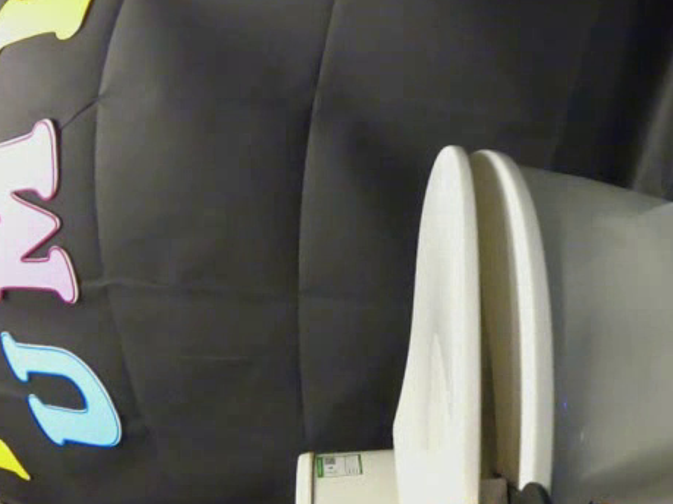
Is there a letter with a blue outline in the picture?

Yes, there is a light blue letter with a blue outline.

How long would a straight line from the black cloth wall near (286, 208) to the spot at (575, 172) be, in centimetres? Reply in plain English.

distance from the black cloth wall near (286, 208) to the spot at (575, 172) is roughly 44.5 cm

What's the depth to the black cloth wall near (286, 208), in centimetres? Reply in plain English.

From where the picture was taken, the black cloth wall near (286, 208) is about 73.4 cm away.

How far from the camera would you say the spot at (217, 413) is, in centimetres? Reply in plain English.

The estimated depth of the spot at (217, 413) from the camera is 90.6 cm.

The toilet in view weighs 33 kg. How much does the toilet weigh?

The toilet weighs 33 kg.

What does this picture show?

A sideways view of a toilet with a white seat and lid in front of a dark fabric backdrop, with colorful cut-out letters along the left edge.

